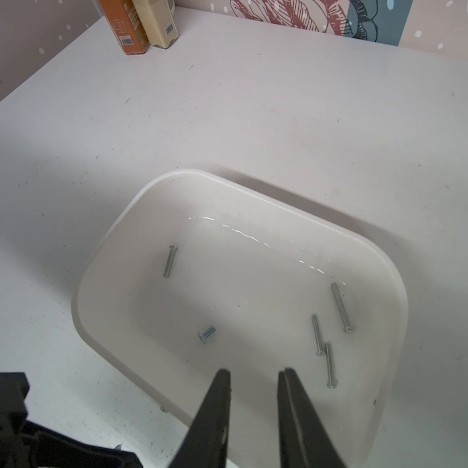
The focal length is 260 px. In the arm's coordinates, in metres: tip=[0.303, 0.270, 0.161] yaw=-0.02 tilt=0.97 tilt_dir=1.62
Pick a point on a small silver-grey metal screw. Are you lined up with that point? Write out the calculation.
Small silver-grey metal screw: at (314, 319)
Where the gripper would land if it went straight down: (269, 385)
Gap right in the picture ≈ 0.044 m
Gap up in the picture ≈ 0.051 m
Picture right, in the arm's axes = (cos(yaw), sin(yaw)) = (cos(-0.02), sin(-0.02)) = (1.000, -0.020)
Picture up, in the arm's axes = (-sin(yaw), cos(yaw)) = (0.020, 1.000)
Move = gap right · picture right + gap up · picture up = 0.044 · (1.000, -0.020) + 0.051 · (0.020, 1.000) = (0.045, 0.050) m
Target = tip + move = (0.303, 0.270) + (0.045, 0.050) = (0.348, 0.320) m
Length of the move = √(0.045² + 0.050²) = 0.067 m
Lined up (within 0.02 m)? 0.067 ≥ 0.02, so no
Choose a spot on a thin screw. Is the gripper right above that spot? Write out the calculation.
Thin screw: at (335, 288)
Where the gripper would land if it went straight down: (269, 385)
Gap right in the picture ≈ 0.066 m
Gap up in the picture ≈ 0.077 m
Picture right, in the arm's axes = (cos(yaw), sin(yaw)) = (cos(-0.02), sin(-0.02)) = (1.000, -0.020)
Picture up, in the arm's axes = (-sin(yaw), cos(yaw)) = (0.020, 1.000)
Move = gap right · picture right + gap up · picture up = 0.066 · (1.000, -0.020) + 0.077 · (0.020, 1.000) = (0.068, 0.076) m
Target = tip + move = (0.303, 0.270) + (0.068, 0.076) = (0.371, 0.346) m
Length of the move = √(0.068² + 0.076²) = 0.102 m
Lined up (within 0.02 m)? 0.102 ≥ 0.02, so no
